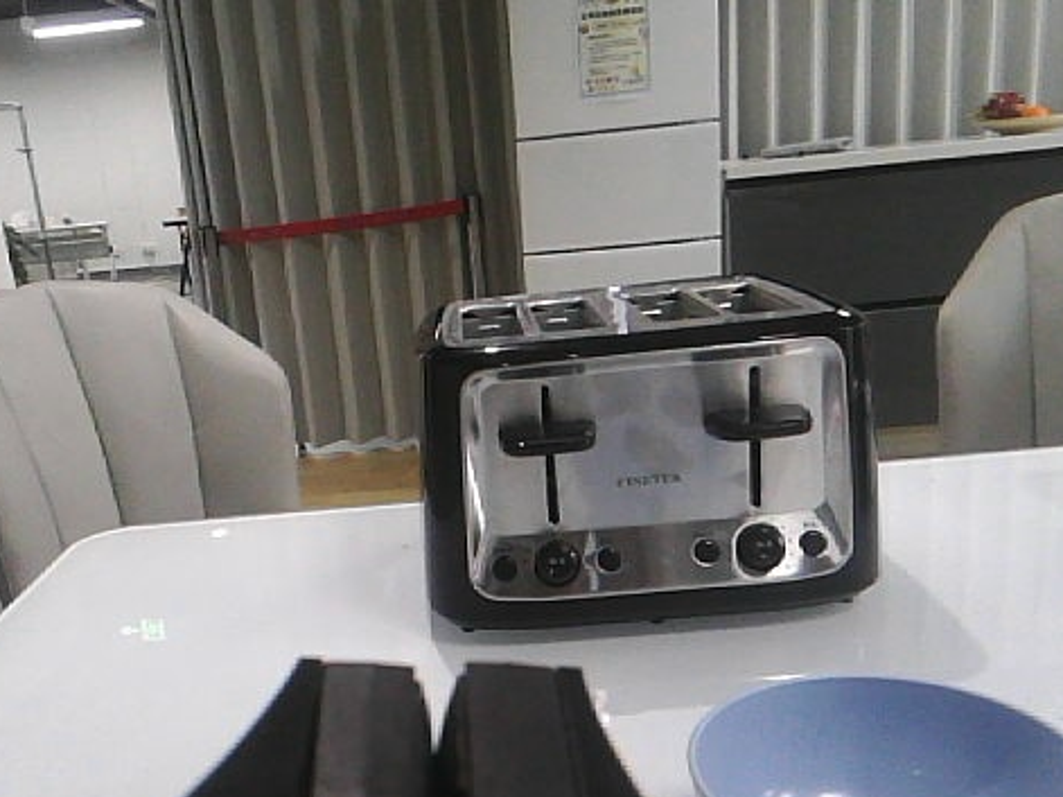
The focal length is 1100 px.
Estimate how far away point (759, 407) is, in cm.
61.6
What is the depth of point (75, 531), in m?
1.58
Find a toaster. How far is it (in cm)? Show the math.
Pixel: (646, 452)
Edge pixels: (423, 468), (873, 433)
Span in the image = sqrt((873 - 423)^2 + (468 - 433)^2) = 451 px
Actual span ≈ 25.3 cm
Distance = focal length * actual span / span in the image = 1100 * 25.3 / 451 = 61.7 cm
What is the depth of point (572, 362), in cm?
61.0
